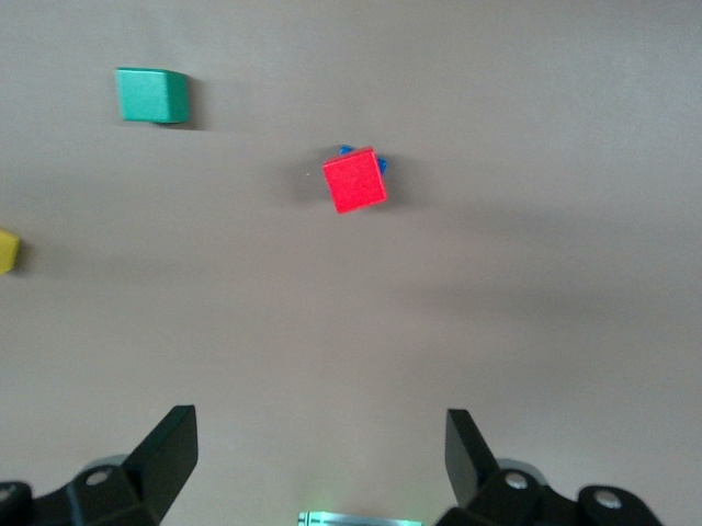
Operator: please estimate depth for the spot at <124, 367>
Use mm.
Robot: 580
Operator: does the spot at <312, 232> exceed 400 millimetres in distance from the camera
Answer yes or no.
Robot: yes
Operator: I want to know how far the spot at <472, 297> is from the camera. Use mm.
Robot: 529
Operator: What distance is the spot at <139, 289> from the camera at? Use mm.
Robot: 541
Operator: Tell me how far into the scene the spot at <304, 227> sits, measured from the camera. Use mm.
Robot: 506
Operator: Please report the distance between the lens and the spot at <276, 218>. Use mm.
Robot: 504
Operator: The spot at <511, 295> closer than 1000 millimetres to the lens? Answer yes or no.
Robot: yes
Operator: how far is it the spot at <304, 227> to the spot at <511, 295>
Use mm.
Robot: 269
